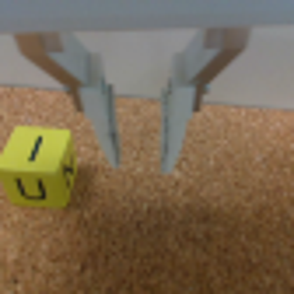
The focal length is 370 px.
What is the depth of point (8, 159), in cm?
20.3
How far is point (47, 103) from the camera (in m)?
0.29
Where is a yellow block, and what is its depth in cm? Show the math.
Pixel: (36, 166)
Edges: (38, 127), (38, 204)
Span in the image = 204 - 127 = 77 px
True span ~ 4.5 cm
Distance = focal length * true span / span in the image = 370 * 4.5 / 77 = 21.6 cm
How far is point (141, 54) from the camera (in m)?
0.28
